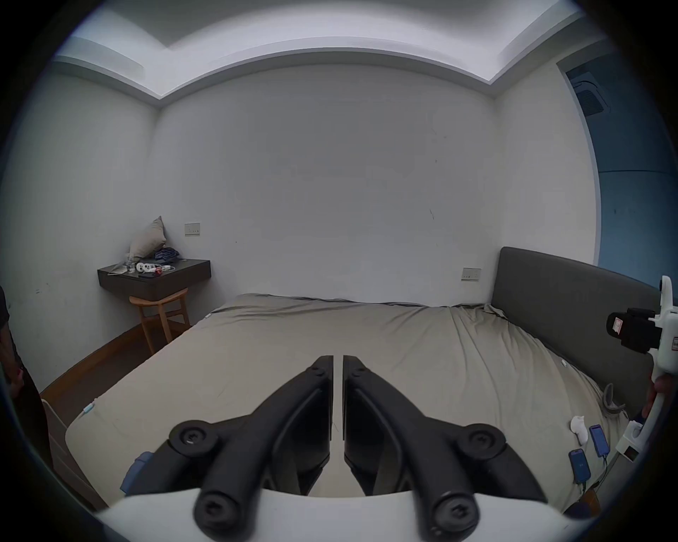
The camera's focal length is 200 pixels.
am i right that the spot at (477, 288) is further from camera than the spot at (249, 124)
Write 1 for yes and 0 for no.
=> 1
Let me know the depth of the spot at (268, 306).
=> Somewhere near 1197 millimetres.
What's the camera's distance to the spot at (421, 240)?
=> Around 1274 millimetres.
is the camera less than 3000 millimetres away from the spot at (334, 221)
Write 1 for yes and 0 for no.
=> 1
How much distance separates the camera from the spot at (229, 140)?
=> Around 1151 millimetres.
